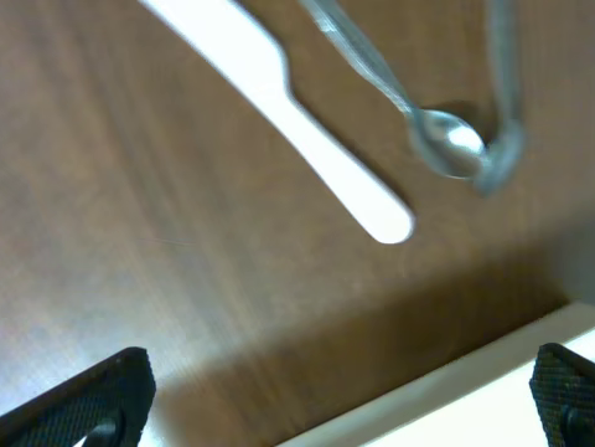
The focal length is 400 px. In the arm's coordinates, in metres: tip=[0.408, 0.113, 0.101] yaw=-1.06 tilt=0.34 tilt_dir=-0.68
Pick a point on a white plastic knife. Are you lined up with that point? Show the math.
White plastic knife: pixel (213, 24)
Going straight down, the gripper lands at: (272, 221)
Offset right in the picture ≈ -0.020 m
Offset up in the picture ≈ 0.086 m
Picture right, in the arm's axes = (cos(yaw), sin(yaw)) = (cos(-1.06), sin(-1.06)) = (0.489, -0.872)
Picture up, in the arm's axes = (-sin(yaw), cos(yaw)) = (0.872, 0.489)
Move = offset right × picture right + offset up × picture up = -0.020 × (0.489, -0.872) + 0.086 × (0.872, 0.489) = (0.065, 0.059) m
Target = tip + move = (0.408, 0.113) + (0.065, 0.059) = (0.473, 0.172) m
Distance to move = √(0.065² + 0.059²) = 0.088 m
Lined up (within 0.02 m)? 0.088 ≥ 0.02, so no
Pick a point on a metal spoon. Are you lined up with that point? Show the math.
Metal spoon: pixel (448, 144)
Going straight down, the gripper lands at: (272, 221)
Offset right in the picture ≈ 0.092 m
Offset up in the picture ≈ 0.034 m
Picture right, in the arm's axes = (cos(yaw), sin(yaw)) = (cos(-1.06), sin(-1.06)) = (0.489, -0.872)
Picture up, in the arm's axes = (-sin(yaw), cos(yaw)) = (0.872, 0.489)
Move = offset right × picture right + offset up × picture up = 0.092 × (0.489, -0.872) + 0.034 × (0.872, 0.489) = (0.075, -0.064) m
Target = tip + move = (0.408, 0.113) + (0.075, -0.064) = (0.483, 0.049) m
Distance to move = √(0.075² + (-0.064)²) = 0.099 m
Lined up (within 0.02 m)? 0.099 ≥ 0.02, so no
